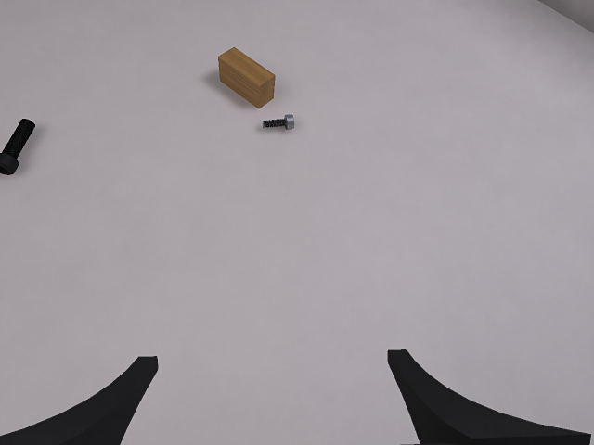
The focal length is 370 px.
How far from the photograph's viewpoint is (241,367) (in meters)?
0.276

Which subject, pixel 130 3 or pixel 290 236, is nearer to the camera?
pixel 290 236

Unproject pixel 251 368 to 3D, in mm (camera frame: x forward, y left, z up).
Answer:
(277, 34, -109)

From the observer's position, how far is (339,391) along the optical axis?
27.6 centimetres

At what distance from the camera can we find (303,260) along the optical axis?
1.063ft

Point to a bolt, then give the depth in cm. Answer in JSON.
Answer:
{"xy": [280, 122], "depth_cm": 38.4}

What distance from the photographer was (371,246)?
339 mm

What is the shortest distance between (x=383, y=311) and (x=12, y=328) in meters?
0.284

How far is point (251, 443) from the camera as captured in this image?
25.4 centimetres

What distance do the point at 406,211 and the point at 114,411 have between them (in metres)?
0.317

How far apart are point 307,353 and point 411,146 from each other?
24.9 cm

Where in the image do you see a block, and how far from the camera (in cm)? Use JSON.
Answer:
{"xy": [246, 77], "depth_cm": 38.2}

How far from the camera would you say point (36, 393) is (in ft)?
0.831

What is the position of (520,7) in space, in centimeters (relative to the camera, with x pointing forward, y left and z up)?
(56.8, -34.3, 33.0)

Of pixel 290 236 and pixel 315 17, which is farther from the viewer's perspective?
pixel 315 17

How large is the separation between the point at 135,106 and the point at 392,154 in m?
0.274

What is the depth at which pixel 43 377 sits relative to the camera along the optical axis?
25.8cm

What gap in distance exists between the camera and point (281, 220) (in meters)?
0.341

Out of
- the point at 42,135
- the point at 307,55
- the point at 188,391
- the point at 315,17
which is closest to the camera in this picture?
the point at 188,391
